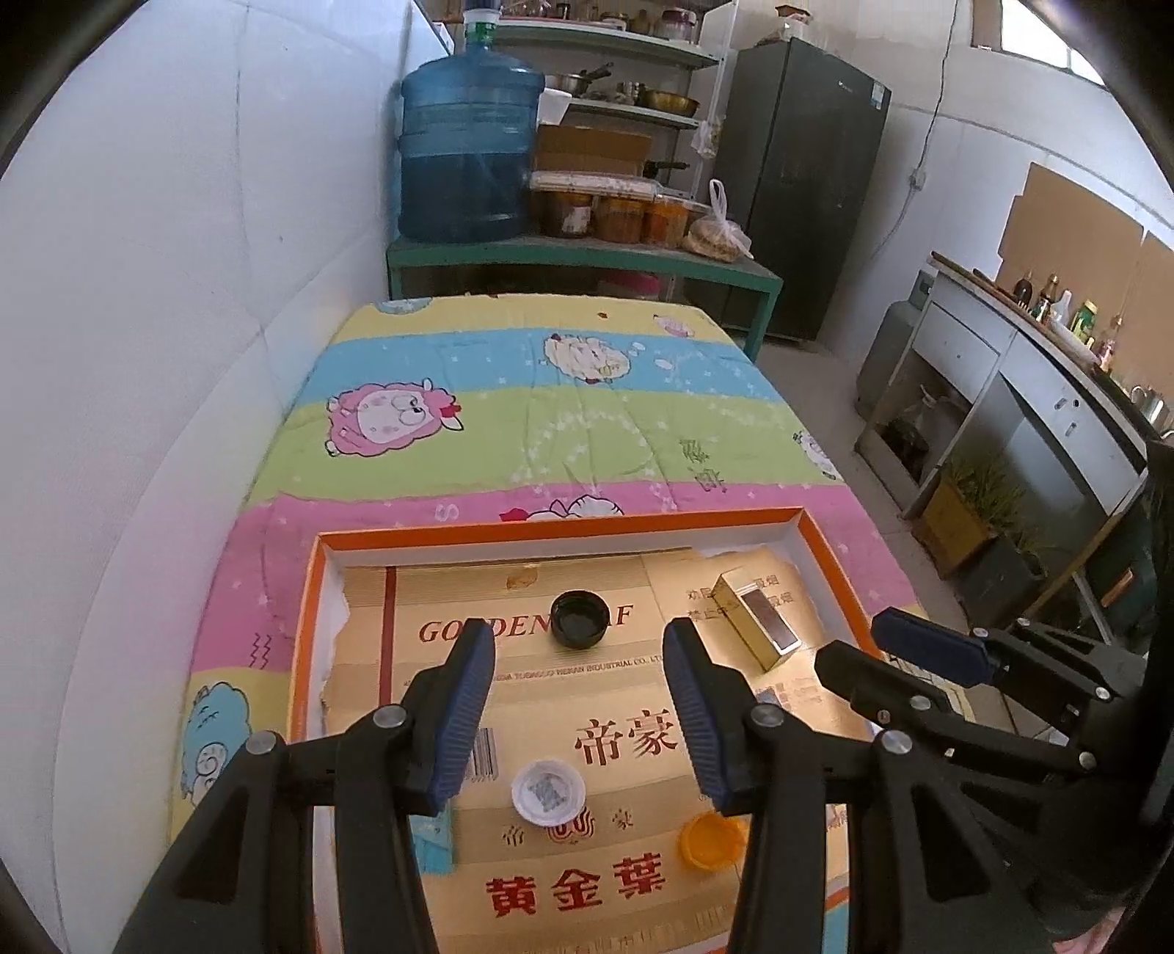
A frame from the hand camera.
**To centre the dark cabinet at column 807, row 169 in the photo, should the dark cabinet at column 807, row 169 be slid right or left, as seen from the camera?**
left

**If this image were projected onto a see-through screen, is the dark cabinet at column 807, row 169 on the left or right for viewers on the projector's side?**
right

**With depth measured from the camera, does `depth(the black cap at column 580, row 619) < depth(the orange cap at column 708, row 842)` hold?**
no

